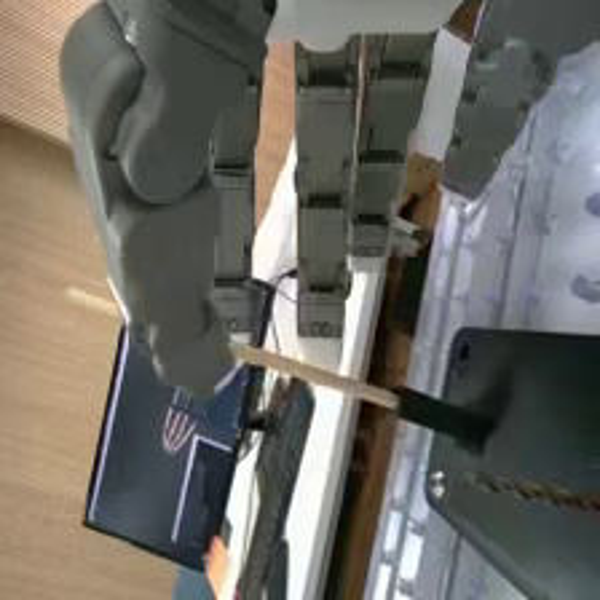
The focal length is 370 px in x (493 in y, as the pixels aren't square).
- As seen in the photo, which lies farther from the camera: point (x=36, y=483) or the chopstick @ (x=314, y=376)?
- Farther: point (x=36, y=483)
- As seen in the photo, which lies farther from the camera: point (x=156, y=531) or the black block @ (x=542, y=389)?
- Farther: point (x=156, y=531)
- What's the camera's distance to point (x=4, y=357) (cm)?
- Looks like 245.6 cm.
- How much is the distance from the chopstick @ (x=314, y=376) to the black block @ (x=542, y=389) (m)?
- Straight line: 0.086 m.
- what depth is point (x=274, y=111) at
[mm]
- About 2717 mm from the camera.
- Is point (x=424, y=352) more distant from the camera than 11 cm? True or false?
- true
